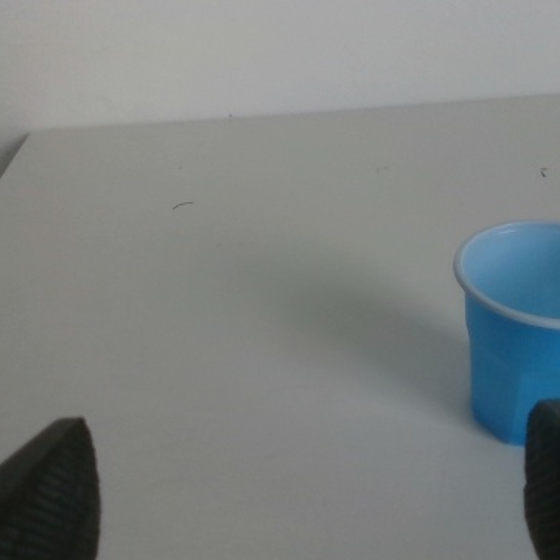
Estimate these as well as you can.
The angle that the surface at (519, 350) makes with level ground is 81 degrees.
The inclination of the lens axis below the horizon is 34 degrees.
